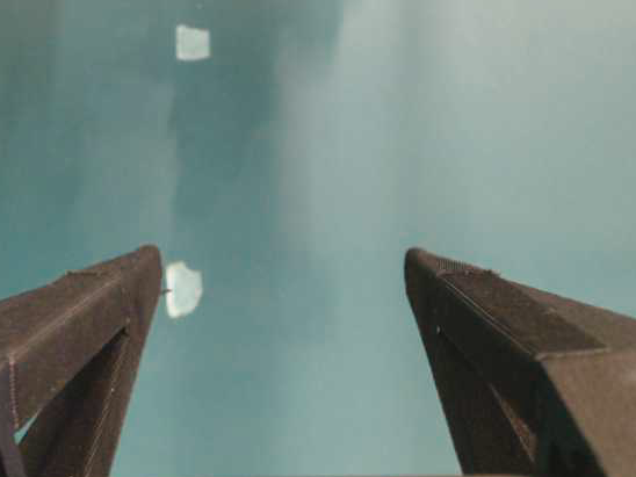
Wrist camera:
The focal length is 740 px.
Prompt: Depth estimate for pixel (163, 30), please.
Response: 0.23 m.

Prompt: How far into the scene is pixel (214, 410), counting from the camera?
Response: 0.21 m.

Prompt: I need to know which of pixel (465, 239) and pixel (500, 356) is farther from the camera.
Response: Pixel (465, 239).

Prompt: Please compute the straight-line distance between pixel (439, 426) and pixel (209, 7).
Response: 0.15 m.

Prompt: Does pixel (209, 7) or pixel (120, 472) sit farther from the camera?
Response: Pixel (209, 7).

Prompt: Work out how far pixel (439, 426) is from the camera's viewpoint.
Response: 0.22 m.

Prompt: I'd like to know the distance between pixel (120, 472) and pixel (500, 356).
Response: 0.14 m.

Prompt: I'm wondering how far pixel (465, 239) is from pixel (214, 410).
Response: 0.09 m.

